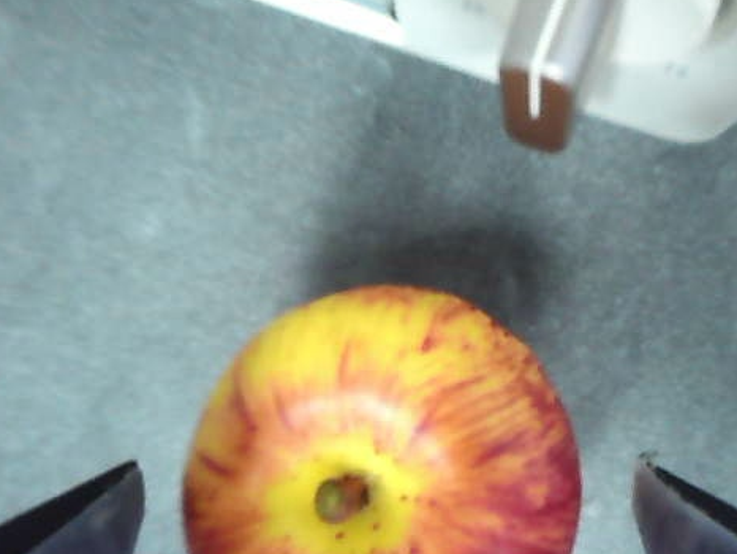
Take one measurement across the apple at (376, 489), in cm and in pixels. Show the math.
Physical size ≈ 6.3 cm
Edges: (184, 521), (576, 457)
Size in the image = √((576 - 184)² + (521 - 457)²) = 397 px
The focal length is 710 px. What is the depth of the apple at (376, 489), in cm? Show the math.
Distance = focal length × physical size / size in the image = 710 × 6.3 / 397 = 11.3 cm
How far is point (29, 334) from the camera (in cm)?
18.3
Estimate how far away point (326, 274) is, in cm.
17.5
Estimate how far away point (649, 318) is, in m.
0.169
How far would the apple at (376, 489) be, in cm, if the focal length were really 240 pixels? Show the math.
Distance = focal length × physical size / size in the image = 240 × 6.3 / 397 = 3.8 cm
